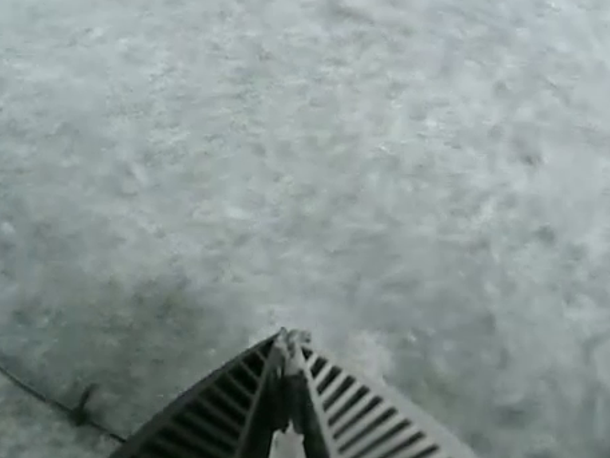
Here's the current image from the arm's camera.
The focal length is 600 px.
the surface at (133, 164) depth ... 10.0 inches
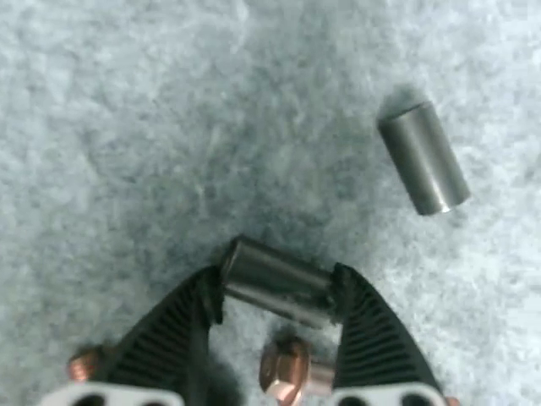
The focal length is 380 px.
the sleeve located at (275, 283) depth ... 4.5 inches
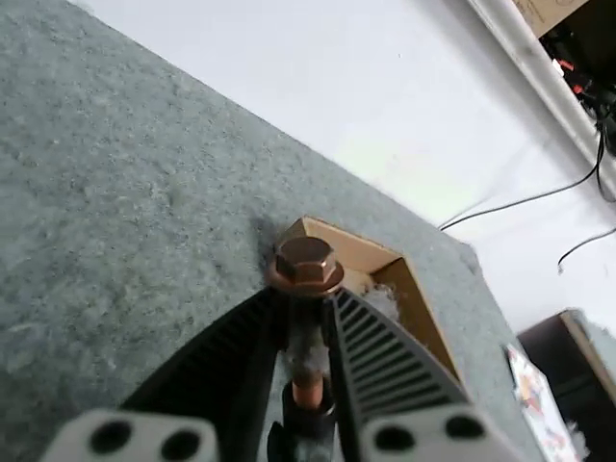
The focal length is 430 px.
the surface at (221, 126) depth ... 17.1 inches
